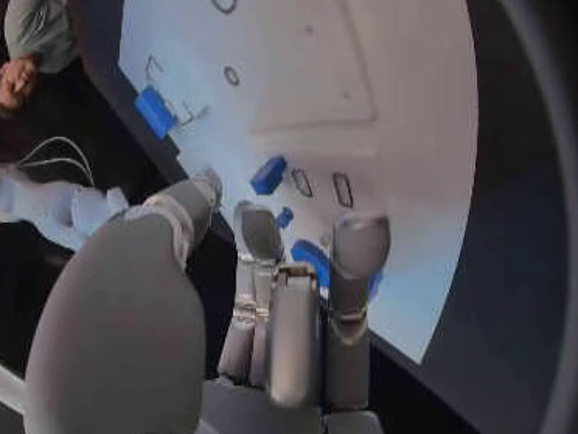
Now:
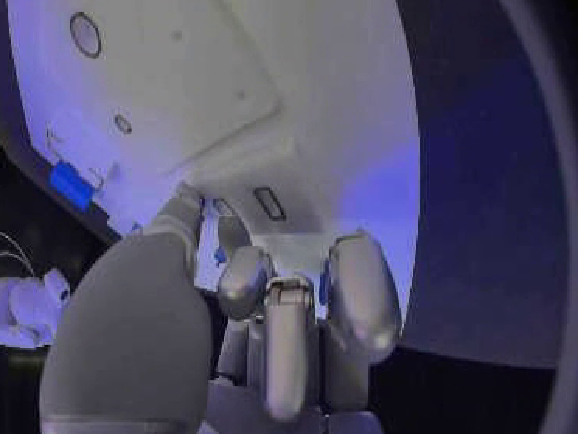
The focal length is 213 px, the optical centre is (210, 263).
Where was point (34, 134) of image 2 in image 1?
[128, 56]
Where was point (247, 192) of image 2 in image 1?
[327, 173]
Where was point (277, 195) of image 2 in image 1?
[351, 185]
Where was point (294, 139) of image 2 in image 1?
[376, 147]
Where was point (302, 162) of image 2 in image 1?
[377, 168]
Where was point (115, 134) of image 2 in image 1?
[220, 82]
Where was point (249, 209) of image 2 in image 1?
[324, 188]
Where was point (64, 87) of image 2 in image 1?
[179, 25]
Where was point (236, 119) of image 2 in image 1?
[336, 112]
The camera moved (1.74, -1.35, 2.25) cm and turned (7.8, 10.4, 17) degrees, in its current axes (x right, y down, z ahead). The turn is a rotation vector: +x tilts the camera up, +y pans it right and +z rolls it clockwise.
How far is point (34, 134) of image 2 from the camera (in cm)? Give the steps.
In image 1: (128, 56)
Lens distortion: too large to triangulate
Estimated depth ≈ 20.5 cm
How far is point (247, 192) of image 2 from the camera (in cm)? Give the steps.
In image 1: (327, 173)
Lens distortion: too large to triangulate
Estimated depth ≈ 11.9 cm
